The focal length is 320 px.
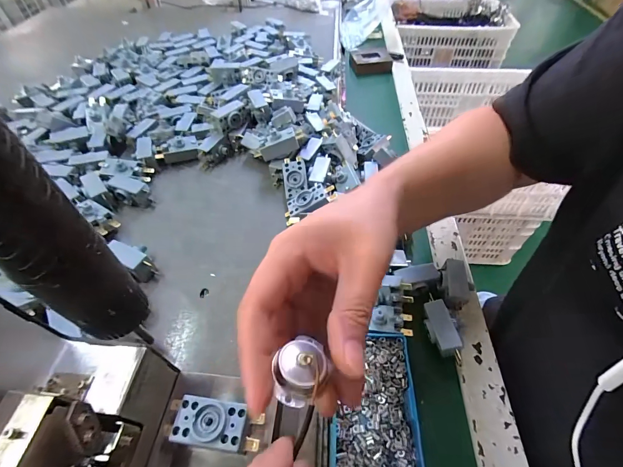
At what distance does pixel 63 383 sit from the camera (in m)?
0.20

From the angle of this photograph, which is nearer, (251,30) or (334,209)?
(334,209)

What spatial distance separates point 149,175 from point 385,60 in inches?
20.58

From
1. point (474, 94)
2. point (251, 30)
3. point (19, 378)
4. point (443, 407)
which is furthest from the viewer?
point (474, 94)

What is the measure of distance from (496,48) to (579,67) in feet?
4.19

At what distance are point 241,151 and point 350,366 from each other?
0.38 metres

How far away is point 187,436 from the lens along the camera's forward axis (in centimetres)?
21.0

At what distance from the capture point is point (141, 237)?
0.37 meters

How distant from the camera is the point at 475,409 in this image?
0.919 ft

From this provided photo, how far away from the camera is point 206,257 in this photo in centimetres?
34.9

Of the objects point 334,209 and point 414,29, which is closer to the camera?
point 334,209

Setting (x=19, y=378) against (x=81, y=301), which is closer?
(x=81, y=301)

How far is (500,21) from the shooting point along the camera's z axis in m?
1.24

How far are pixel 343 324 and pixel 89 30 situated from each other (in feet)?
3.11

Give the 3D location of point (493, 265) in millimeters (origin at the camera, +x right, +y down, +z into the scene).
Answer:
(680, 119, 1180)

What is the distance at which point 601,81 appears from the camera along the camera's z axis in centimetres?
21.0

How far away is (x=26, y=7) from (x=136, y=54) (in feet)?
5.64

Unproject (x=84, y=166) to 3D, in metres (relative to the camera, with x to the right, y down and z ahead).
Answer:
(-0.293, -0.087, 0.408)

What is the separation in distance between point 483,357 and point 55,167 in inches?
21.24

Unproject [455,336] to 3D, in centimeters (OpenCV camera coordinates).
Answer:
(13.5, 9.6, 29.7)

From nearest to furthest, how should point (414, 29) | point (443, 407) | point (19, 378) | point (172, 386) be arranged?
point (19, 378) < point (172, 386) < point (443, 407) < point (414, 29)

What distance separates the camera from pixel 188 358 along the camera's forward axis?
0.28m

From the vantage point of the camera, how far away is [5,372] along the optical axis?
0.18 meters
